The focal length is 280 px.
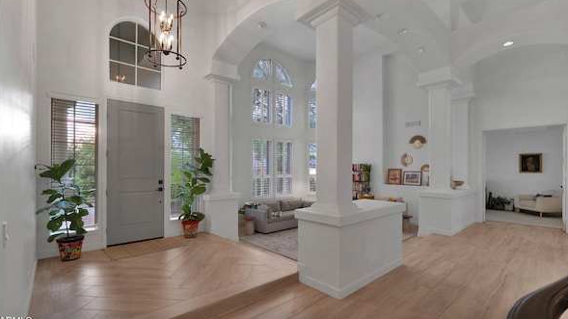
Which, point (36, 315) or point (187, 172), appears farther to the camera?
point (187, 172)

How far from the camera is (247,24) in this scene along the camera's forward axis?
453 cm

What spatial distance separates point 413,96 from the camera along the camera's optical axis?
8087 mm

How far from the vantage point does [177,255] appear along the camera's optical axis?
3.83 meters

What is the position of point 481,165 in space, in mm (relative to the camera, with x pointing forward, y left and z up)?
(6583, -4550, -136)

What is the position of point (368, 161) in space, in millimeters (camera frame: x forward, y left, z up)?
(8735, -2597, -62)

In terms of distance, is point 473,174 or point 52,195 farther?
point 473,174

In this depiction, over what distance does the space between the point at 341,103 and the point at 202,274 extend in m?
2.42

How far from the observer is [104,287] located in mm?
2835

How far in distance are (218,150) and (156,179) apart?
3.87ft

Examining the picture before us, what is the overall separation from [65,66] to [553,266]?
701cm

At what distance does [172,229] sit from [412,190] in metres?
6.25

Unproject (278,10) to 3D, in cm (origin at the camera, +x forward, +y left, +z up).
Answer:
(406, 8, 212)

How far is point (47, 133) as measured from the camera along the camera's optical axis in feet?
12.4

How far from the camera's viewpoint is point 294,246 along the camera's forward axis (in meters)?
6.01

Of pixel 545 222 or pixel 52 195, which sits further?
pixel 545 222

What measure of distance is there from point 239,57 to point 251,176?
3791 millimetres

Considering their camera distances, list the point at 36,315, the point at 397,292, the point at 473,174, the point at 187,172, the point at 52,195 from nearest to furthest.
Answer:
the point at 36,315, the point at 397,292, the point at 52,195, the point at 187,172, the point at 473,174

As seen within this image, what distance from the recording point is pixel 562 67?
5.77 metres

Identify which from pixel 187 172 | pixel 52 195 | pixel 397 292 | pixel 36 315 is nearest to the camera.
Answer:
pixel 36 315

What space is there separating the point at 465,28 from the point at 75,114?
654 cm

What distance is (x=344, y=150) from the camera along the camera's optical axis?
300 cm

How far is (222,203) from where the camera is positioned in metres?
5.21
